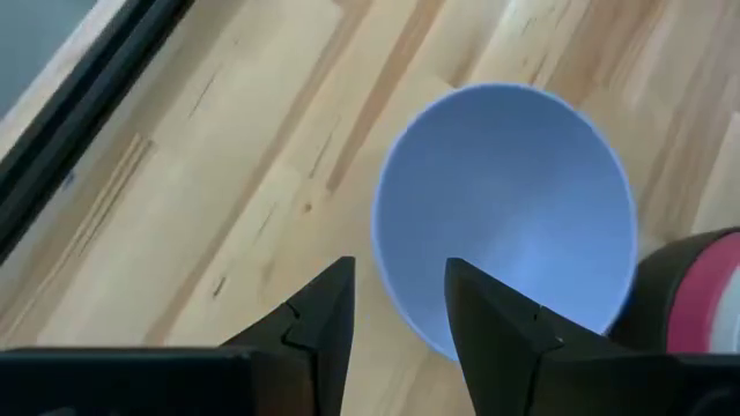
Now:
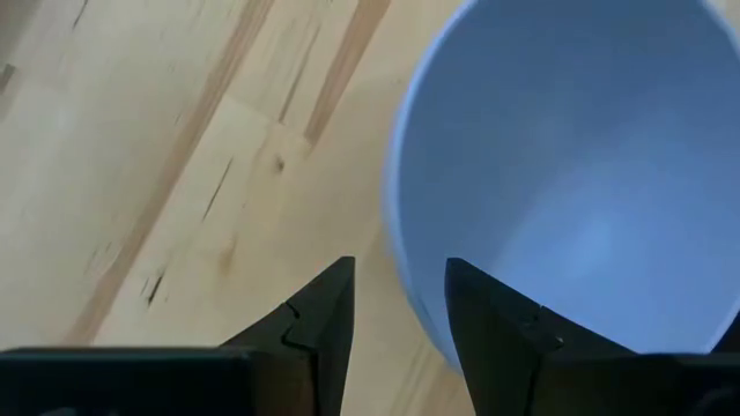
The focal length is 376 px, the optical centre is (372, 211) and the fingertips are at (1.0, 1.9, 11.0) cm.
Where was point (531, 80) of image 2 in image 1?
[479, 153]
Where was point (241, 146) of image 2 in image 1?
[283, 193]
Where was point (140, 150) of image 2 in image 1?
[220, 194]
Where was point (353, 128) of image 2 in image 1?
[359, 183]
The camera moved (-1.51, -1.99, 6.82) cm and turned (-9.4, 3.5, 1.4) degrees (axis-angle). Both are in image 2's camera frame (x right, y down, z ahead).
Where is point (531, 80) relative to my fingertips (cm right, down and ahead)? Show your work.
Match in image 1: (479, 153)
Lens distortion: small
Without the rotation = (479, 153) rotated by (9.4, -3.5, -1.4) degrees = (456, 87)
Disparity in x = 456 - 531 = -75 px
Pixels from centre = 456 - 372 = 84 px
Depth = (focal length * move right - pixels from centre * move ahead) / disparity = (376 * (-1.51) - 84 * 6.82) / (-75) = (-567.76 - 572.88) / (-75) = -1140.64 / (-75) = 15.2 cm
Right of the camera = (x - centre x) * depth / focal length = (531 - 372) * 15.2 / 376 = 6.4 cm
Down from the camera = (y - centre y) * depth / focal length = (80 - 211) * 15.2 / 376 = -5.3 cm
Offset = (right, down, depth) - fingertips = (6.4, -5.3, 15.2) - (1.0, 1.9, 11.0) = (5.4, -7.2, 4.2) cm
Between the fingers? no
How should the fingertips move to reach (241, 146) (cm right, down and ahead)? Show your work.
Match in image 1: (283, 193)
Lens distortion: small
Without the rotation = (283, 193) rotated by (9.4, -3.5, -1.4) degrees = (255, 132)
Disparity in x = 255 - 241 = 14 px
Pixels from centre = 255 - 372 = -117 px
Depth = (focal length * move right - pixels from centre * move ahead) / disparity = (376 * (-1.51) - (-117) * 6.82) / 14 = (-567.76 - (-797.94)) / 14 = 230.18 / 14 = 16.4 cm
Right of the camera = (x - centre x) * depth / focal length = (241 - 372) * 16.4 / 376 = -5.7 cm
Down from the camera = (y - centre y) * depth / focal length = (146 - 211) * 16.4 / 376 = -2.8 cm
Offset = (right, down, depth) - fingertips = (-5.7, -2.8, 16.4) - (1.0, 1.9, 11.0) = (-6.7, -4.7, 5.4) cm
Between the fingers? no
